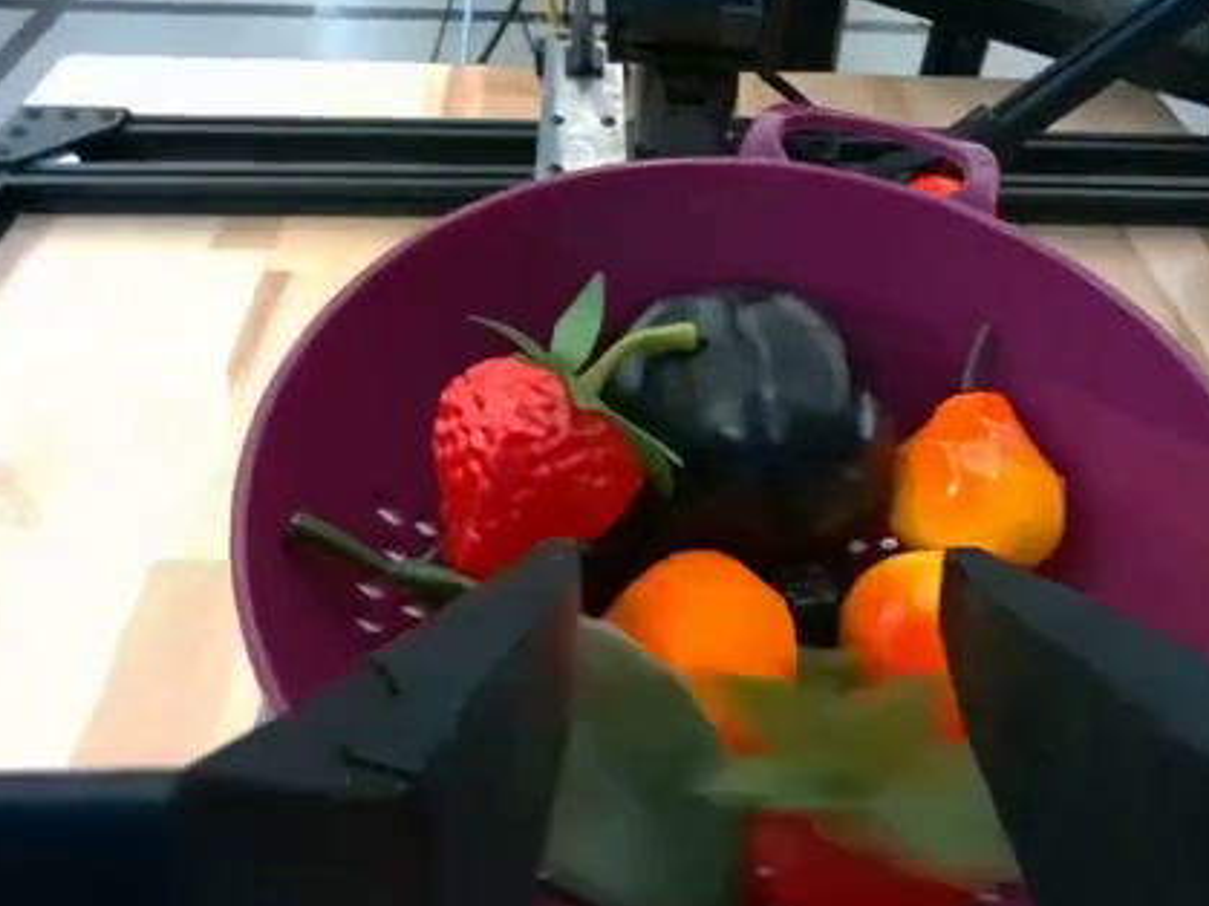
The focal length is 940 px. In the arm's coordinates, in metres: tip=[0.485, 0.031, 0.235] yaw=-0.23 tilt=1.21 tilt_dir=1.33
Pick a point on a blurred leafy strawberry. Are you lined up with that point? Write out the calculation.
Blurred leafy strawberry: at (829, 843)
Spot straight below the gripper: (741, 735)
Offset right in the picture ≈ 0.011 m
Offset up in the picture ≈ -0.014 m
Picture right, in the arm's axes = (cos(yaw), sin(yaw)) = (cos(-0.23), sin(-0.23)) = (0.974, -0.228)
Picture up, in the arm's axes = (-sin(yaw), cos(yaw)) = (0.228, 0.974)
Move = offset right × picture right + offset up × picture up = 0.011 × (0.974, -0.228) + (-0.014) × (0.228, 0.974) = (0.008, -0.016) m
Goal = tip + move = (0.485, 0.031) + (0.008, -0.016) = (0.493, 0.015) m
Distance to move = √(0.008² + (-0.016)²) = 0.018 m
Lined up (within 0.02 m)? 0.018 < 0.02, so yes
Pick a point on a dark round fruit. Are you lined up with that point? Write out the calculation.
Dark round fruit: at (740, 411)
Spot straight below the gripper: (741, 735)
Offset right in the picture ≈ 0.001 m
Offset up in the picture ≈ 0.053 m
Picture right, in the arm's axes = (cos(yaw), sin(yaw)) = (cos(-0.23), sin(-0.23)) = (0.974, -0.228)
Picture up, in the arm's axes = (-sin(yaw), cos(yaw)) = (0.228, 0.974)
Move = offset right × picture right + offset up × picture up = 0.001 × (0.974, -0.228) + 0.053 × (0.228, 0.974) = (0.013, 0.051) m
Goal = tip + move = (0.485, 0.031) + (0.013, 0.051) = (0.498, 0.082) m
Distance to move = √(0.013² + 0.051²) = 0.053 m
Lined up (within 0.02 m)? 0.053 ≥ 0.02, so no
